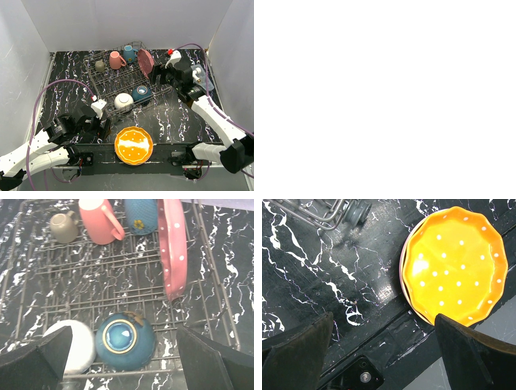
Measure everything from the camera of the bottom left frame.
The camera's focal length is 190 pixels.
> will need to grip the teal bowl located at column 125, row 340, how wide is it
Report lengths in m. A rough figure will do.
About 0.11 metres across.
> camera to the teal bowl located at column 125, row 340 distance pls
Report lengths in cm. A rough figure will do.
Somewhere near 32 centimetres.
